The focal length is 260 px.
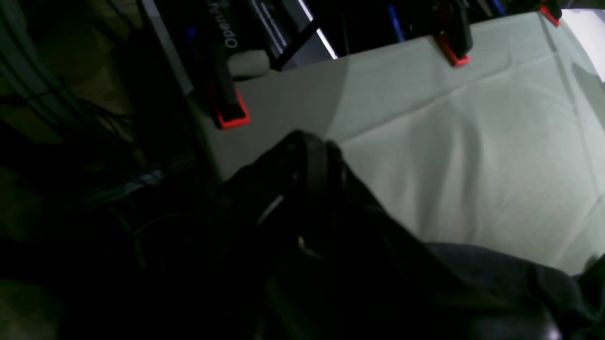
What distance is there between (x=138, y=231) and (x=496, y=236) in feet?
2.949

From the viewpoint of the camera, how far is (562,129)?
39.8cm

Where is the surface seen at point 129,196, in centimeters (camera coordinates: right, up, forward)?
(-56.6, -7.5, 81.3)

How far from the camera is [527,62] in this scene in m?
0.433

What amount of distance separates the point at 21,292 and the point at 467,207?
108.3cm

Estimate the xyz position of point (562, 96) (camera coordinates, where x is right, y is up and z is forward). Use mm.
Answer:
(436, 131, 431)

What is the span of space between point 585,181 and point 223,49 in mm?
518

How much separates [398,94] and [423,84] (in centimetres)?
4.7

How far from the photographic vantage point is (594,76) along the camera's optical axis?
0.494 m

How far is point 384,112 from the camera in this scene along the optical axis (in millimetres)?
310

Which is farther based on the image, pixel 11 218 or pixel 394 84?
pixel 11 218

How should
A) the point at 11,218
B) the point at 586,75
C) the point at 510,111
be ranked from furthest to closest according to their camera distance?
1. the point at 11,218
2. the point at 586,75
3. the point at 510,111

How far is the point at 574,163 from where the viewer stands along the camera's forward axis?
0.376m

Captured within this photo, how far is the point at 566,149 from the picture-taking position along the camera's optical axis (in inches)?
15.02

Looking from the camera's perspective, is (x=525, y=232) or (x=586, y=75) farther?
(x=586, y=75)

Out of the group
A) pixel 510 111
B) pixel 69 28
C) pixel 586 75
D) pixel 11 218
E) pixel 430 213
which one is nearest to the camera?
pixel 430 213

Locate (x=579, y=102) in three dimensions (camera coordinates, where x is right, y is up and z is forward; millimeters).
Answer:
(477, 123, 440)

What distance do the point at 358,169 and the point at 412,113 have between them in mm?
117

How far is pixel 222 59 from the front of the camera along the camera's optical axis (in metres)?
0.231

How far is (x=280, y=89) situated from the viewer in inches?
11.08

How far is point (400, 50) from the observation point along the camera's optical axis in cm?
35.3

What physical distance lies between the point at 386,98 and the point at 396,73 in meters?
0.048

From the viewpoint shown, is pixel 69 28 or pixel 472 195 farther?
pixel 69 28
